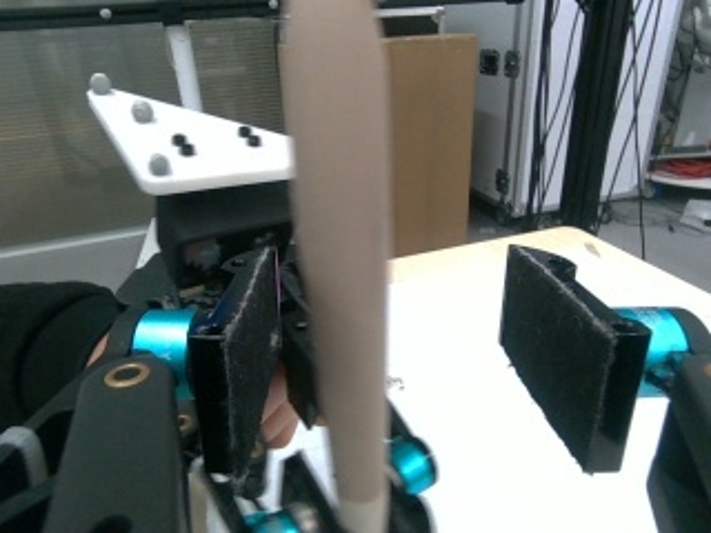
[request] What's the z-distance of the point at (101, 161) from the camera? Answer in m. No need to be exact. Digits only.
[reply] 2.26
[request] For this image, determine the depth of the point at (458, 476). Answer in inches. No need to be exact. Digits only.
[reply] 14
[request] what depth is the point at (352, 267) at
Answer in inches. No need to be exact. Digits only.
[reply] 3
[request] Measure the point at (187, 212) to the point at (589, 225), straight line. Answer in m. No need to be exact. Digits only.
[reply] 1.52
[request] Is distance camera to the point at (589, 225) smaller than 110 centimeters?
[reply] No.
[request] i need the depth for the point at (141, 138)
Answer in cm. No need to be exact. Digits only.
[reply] 16
